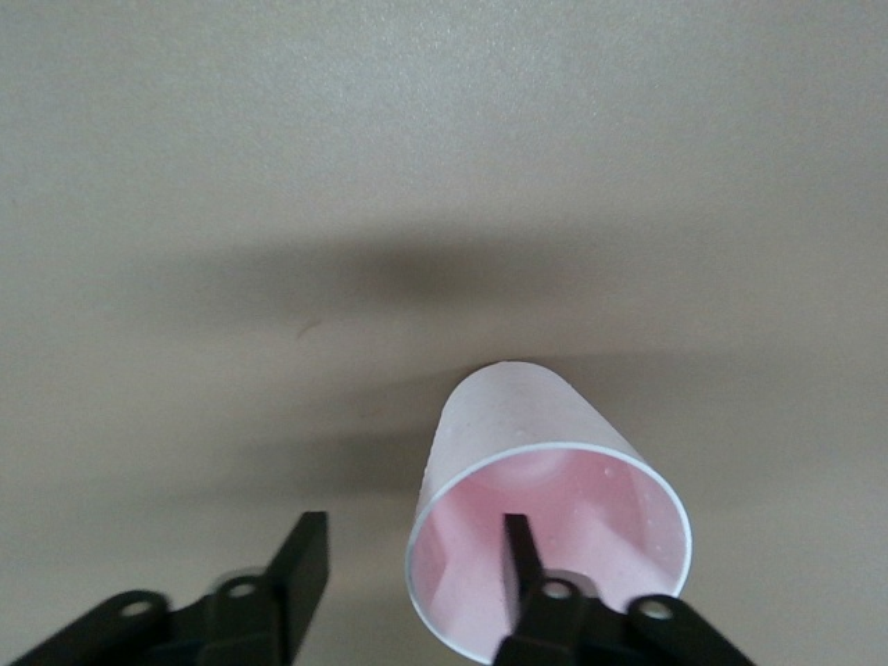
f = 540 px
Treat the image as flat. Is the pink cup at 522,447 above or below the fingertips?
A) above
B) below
A)
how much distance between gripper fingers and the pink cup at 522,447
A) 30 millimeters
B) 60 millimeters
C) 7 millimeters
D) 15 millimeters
B)
